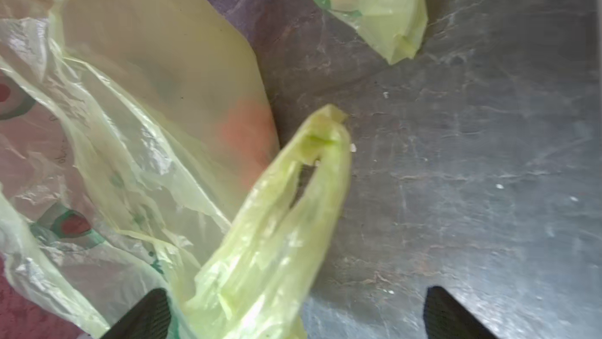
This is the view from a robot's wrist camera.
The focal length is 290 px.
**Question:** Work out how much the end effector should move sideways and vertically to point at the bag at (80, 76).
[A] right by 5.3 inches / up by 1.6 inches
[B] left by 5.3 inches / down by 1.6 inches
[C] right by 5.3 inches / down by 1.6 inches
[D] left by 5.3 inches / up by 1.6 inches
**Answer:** D

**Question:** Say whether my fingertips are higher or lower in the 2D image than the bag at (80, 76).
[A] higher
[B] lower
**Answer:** B

